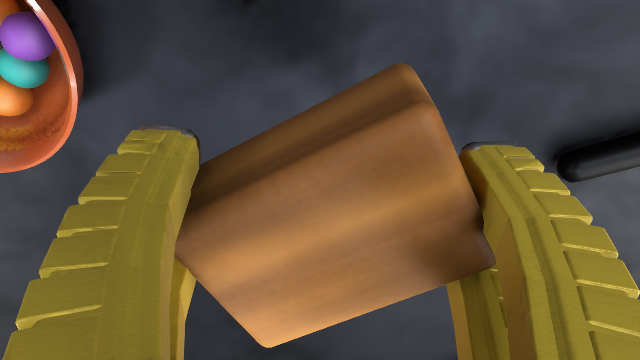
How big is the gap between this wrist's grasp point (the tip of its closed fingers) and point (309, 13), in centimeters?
13.2

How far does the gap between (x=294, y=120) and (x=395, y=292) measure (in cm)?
6.2

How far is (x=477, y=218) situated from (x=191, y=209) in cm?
8.0

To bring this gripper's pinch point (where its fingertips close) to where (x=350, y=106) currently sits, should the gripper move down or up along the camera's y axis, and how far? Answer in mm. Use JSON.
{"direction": "up", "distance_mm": 26}

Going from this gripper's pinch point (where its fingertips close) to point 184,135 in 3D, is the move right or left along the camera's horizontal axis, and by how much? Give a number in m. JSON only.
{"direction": "left", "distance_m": 0.045}

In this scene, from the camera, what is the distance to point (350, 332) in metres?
0.382

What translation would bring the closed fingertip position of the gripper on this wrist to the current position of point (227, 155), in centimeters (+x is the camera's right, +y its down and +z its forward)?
(-3.3, -1.3, -0.6)

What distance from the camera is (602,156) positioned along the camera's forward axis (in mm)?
266

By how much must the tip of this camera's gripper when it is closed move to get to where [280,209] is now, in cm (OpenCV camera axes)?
(-1.3, 0.3, -3.3)

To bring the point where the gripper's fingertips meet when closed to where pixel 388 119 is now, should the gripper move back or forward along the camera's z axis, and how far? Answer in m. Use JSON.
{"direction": "back", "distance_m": 0.043}

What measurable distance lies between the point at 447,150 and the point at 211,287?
0.261ft

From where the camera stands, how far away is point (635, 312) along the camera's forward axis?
79 mm

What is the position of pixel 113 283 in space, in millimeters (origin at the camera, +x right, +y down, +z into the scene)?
(-38, 19, 78)

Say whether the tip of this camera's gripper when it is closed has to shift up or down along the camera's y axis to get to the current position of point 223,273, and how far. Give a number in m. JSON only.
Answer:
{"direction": "down", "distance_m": 0.023}

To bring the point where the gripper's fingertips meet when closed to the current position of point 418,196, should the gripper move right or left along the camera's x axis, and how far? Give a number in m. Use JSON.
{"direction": "right", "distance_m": 0.023}

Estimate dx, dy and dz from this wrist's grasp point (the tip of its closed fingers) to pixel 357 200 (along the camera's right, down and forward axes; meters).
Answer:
(0.007, 0.000, -0.034)

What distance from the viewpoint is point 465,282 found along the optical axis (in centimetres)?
12.7

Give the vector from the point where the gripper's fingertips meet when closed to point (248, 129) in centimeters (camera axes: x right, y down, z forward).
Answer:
(-4.9, -3.8, 12.6)

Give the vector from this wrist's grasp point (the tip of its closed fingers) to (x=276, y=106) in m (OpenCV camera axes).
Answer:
(-0.030, -0.051, 0.118)

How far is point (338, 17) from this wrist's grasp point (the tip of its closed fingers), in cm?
13.1
